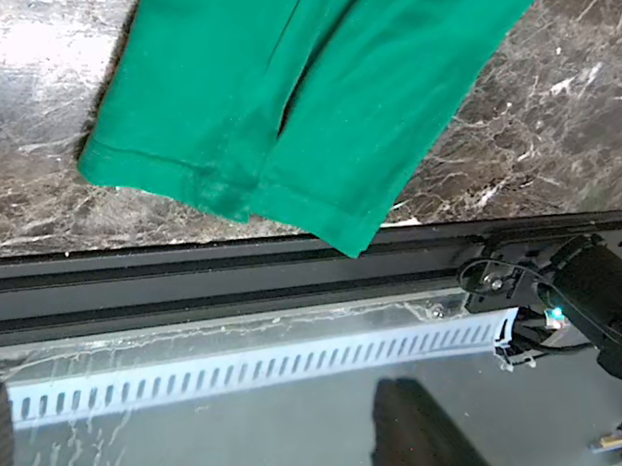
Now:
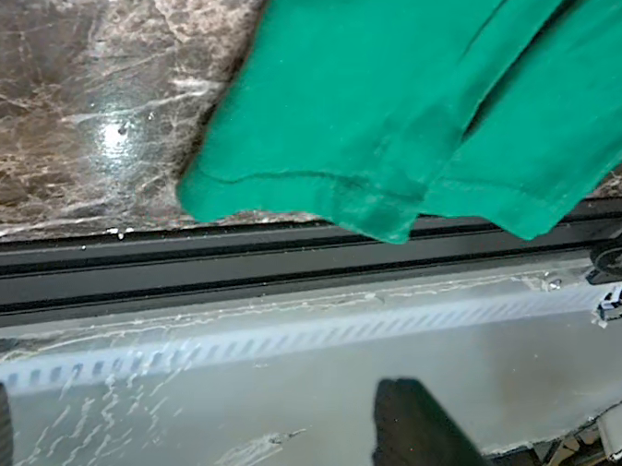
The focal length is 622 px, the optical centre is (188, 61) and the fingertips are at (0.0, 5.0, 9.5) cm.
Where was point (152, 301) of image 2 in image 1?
[98, 324]
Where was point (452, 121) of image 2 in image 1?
[269, 124]
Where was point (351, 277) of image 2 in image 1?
[257, 303]
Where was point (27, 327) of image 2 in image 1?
[0, 347]
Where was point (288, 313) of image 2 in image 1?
[212, 338]
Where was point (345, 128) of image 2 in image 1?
[197, 125]
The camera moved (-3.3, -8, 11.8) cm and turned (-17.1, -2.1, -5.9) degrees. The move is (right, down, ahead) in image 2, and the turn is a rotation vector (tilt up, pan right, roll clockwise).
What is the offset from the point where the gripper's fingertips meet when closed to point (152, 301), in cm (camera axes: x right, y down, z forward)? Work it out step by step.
In image 1: (98, 324)
Lens distortion: small
Without the rotation = (98, 324) rotated by (17.1, 2.1, 5.9) degrees = (112, 116)
Parallax in y = 116 − 301 = -185 px
Pixels from centre = 116 − 61 = 55 px
Depth = (focal length × move down − pixels from centre × move ahead) / parallax = (622 × (-8) − 55 × 11.8) / (-185) = (-4976 − 649) / (-185) = -5625 / (-185) = 30.4 cm
Right of the camera ≈ -1.7 cm
Down from the camera ≈ 11.0 cm
Offset = (right, down, depth) − fingertips = (-1.7, 11.0, 30.4) − (0.0, 5.0, 9.5) = (-1.7, 6.0, 20.9) cm
Between the fingers? no
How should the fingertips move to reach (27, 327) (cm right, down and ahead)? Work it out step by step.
In image 1: (0, 347)
Lens distortion: small
Without the rotation = (0, 347) rotated by (17.1, 2.1, 5.9) degrees = (22, 125)
Parallax in y = 125 − 327 = -202 px
Pixels from centre = 125 − 61 = 64 px
Depth = (focal length × move down − pixels from centre × move ahead) / parallax = (622 × (-8) − 64 × 11.8) / (-202) = (-4976 − 755.2) / (-202) = -5731.2 / (-202) = 28.4 cm
Right of the camera ≈ -7.4 cm
Down from the camera ≈ 11.4 cm
Offset = (right, down, depth) − fingertips = (-7.4, 11.4, 28.4) − (0.0, 5.0, 9.5) = (-7.4, 6.4, 18.9) cm
Between the fingers? no
